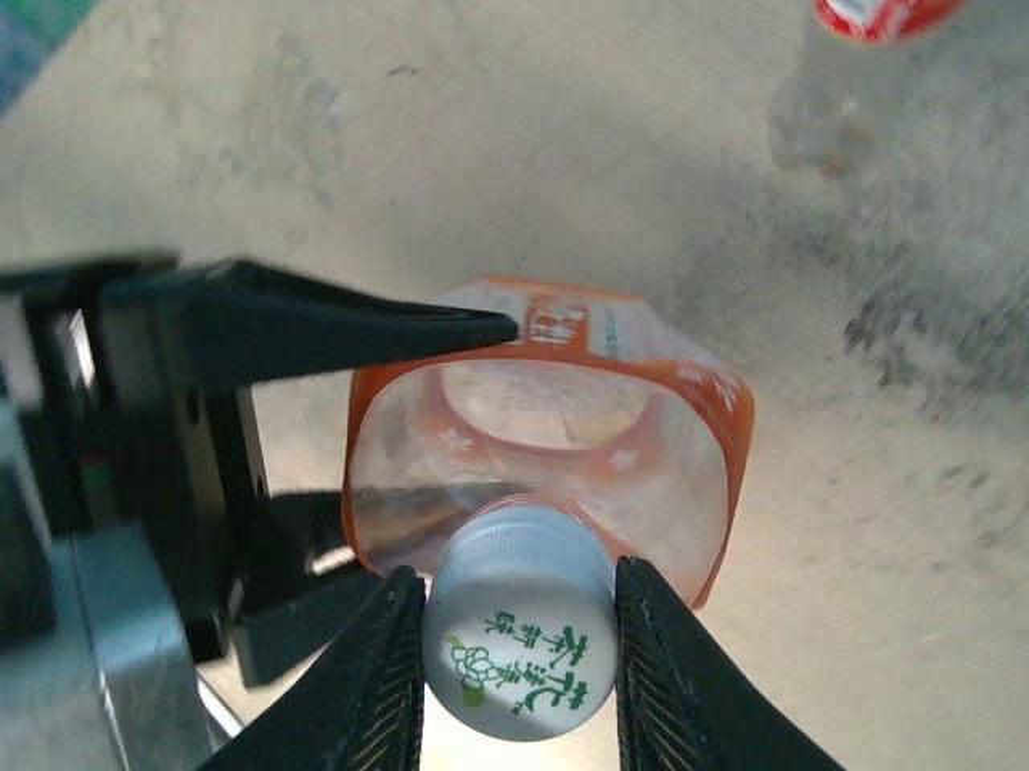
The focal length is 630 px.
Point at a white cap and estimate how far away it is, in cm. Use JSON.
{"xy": [520, 630], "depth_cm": 7.6}
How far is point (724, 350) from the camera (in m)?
0.347
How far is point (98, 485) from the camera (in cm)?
12.1
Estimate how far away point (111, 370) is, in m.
0.116
